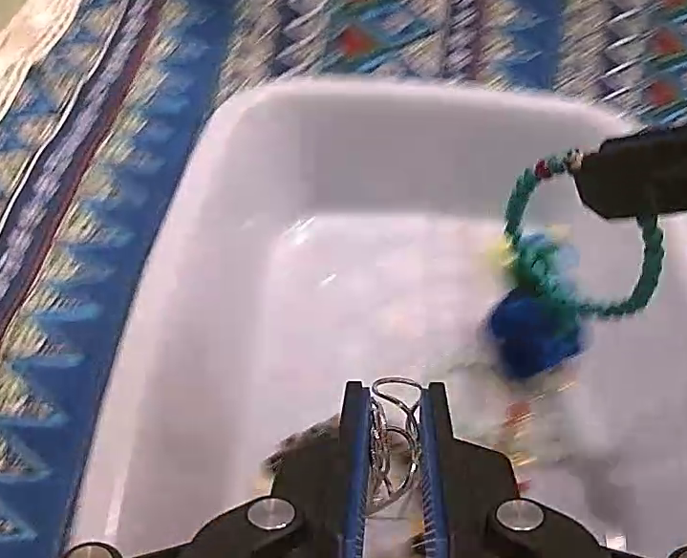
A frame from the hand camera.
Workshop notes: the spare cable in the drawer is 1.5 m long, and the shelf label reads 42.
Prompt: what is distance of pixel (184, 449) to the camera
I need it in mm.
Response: 189 mm

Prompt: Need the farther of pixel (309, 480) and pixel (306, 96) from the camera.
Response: pixel (306, 96)

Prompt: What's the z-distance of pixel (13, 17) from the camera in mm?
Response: 307 mm

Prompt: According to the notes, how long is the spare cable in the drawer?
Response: The spare cable in the drawer is 1.5 m long.

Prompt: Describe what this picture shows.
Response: A gripper holds looped metal wire over a white container with blurry colorful items in it, while a black tool at the right holds a ring of beads, all above a patterned cloth.

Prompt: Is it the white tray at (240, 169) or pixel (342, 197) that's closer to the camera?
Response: the white tray at (240, 169)

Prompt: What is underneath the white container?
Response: The white container is sitting on a colorful patterned cloth.

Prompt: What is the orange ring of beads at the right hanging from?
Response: The beads are green, not orange; a black gripper holds them.

